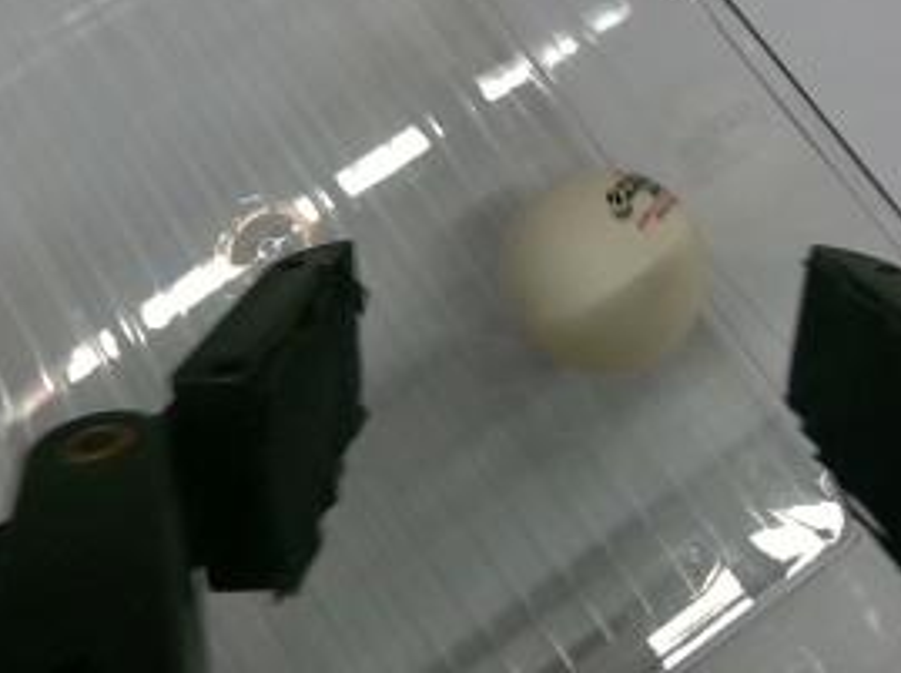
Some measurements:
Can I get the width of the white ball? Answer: approx. 4.0 cm
